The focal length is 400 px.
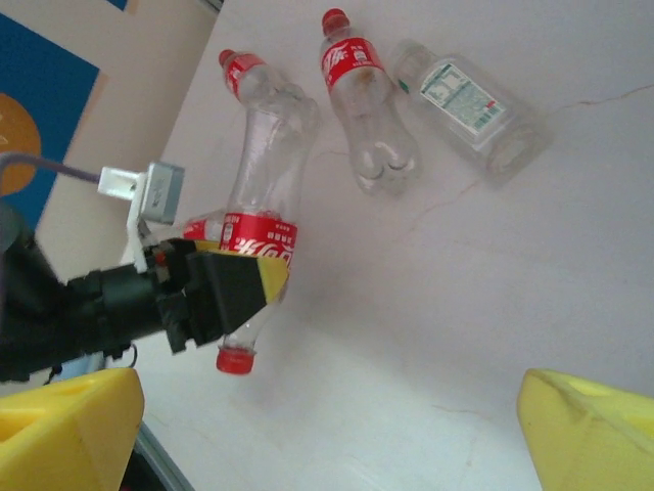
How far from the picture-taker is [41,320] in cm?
24.9

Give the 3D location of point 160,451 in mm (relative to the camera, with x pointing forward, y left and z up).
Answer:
(501, 207, -259)

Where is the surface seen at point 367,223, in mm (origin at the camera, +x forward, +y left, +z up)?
(396, -42, 22)

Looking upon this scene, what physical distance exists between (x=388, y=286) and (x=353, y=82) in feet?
0.64

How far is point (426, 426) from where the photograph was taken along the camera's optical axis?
0.31 metres

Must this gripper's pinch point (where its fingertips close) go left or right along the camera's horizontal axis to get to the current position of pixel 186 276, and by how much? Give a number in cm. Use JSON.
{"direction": "left", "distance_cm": 10.2}

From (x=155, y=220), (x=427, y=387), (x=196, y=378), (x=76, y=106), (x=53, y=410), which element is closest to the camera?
(x=53, y=410)

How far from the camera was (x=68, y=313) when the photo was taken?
26.0cm

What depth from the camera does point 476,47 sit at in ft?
1.21

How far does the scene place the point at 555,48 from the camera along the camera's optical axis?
0.32 meters

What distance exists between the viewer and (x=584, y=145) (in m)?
0.29

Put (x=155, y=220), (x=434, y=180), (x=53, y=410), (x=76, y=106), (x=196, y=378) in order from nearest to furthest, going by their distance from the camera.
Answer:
1. (x=53, y=410)
2. (x=155, y=220)
3. (x=434, y=180)
4. (x=196, y=378)
5. (x=76, y=106)

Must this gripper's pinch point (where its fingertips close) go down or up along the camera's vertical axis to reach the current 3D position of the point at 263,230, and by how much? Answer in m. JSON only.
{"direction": "up", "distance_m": 0.045}

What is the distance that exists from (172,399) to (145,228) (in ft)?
1.05

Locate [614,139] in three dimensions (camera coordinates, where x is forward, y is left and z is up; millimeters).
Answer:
(279, -203, 74)

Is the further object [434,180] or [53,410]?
[434,180]

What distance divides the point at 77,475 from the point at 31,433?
0.56 inches

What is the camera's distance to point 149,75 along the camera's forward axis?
742 millimetres

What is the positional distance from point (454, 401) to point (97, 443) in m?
0.27

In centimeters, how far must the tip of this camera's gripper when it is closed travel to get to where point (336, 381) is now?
29.1

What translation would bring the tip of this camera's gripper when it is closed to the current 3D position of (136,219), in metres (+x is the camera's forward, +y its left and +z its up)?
(0.181, 0.131, 0.052)

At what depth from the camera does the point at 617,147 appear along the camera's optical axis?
0.905 ft

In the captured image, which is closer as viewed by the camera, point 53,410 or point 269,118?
point 53,410

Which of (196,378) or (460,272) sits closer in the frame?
(460,272)

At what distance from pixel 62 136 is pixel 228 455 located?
57.9cm

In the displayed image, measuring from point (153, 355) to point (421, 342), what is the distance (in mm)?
413

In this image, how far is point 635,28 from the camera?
0.29 metres
